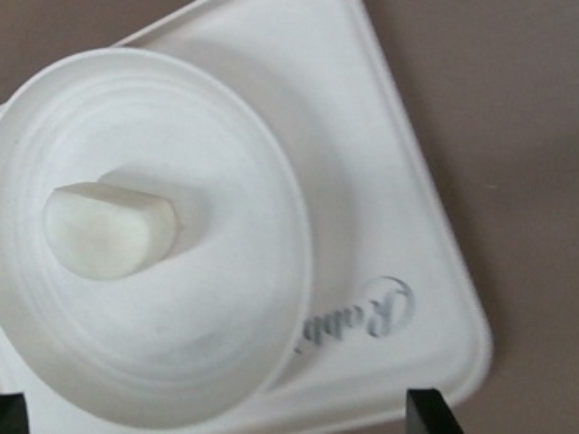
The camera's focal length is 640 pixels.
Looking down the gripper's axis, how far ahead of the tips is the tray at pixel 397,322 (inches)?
Approximately 5.2 in.
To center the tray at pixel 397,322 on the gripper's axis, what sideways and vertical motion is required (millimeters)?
Right by 76 mm and down by 28 mm.
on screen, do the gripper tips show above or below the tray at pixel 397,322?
Below.
